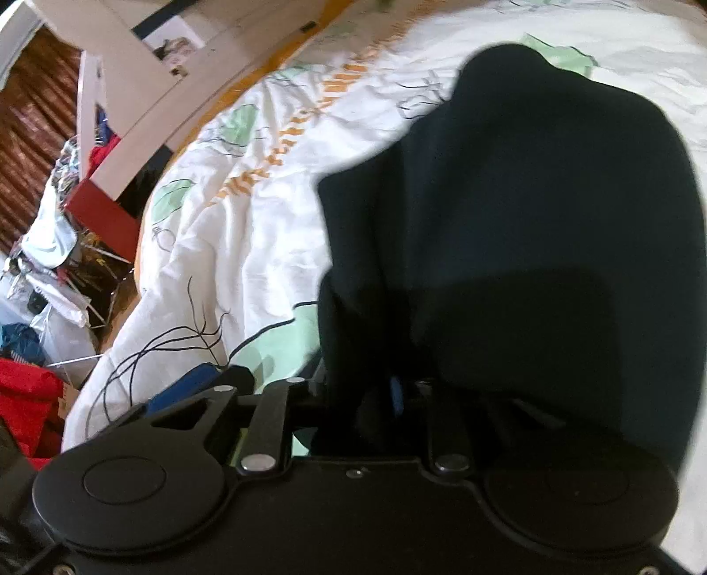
Q1. Less than 50 cm from the camera: is that where the point at (x=208, y=326) is? Return a boolean.
A1. True

Q2. Less than 40 cm from the camera: is that where the point at (x=246, y=33) is? Return a boolean.
A2. False

Q3. Less than 20 cm from the camera: is that where the point at (x=347, y=141) is? Return a boolean.
A3. False

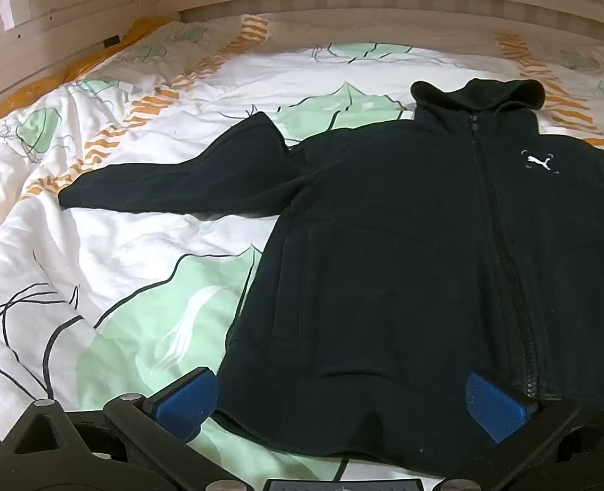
Q4. Less than 80 cm from the camera: is that where the point at (x=125, y=279) is? Return a boolean.
A4. True

Q5. Less than 30 cm from the camera: is that where the point at (x=539, y=117) is? Return a boolean.
A5. False

Q6. Less than 25 cm from the camera: is that where the point at (x=188, y=282) is? Return a boolean.
A6. False

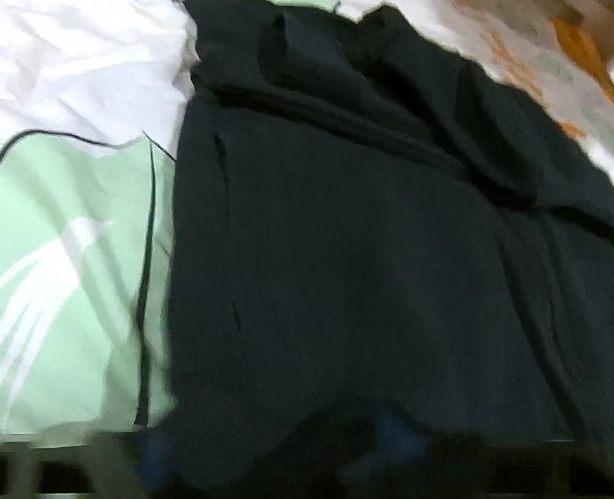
Q7. Less than 20 cm from the camera: is that where the point at (x=449, y=159) is? Return a boolean.
A7. False

Q8. Less than 36 cm from the camera: is that where the point at (x=318, y=195) is? Return a boolean.
A8. True

Q9. Less than 30 cm from the camera: is that where the point at (x=209, y=309) is? Return a boolean.
A9. True

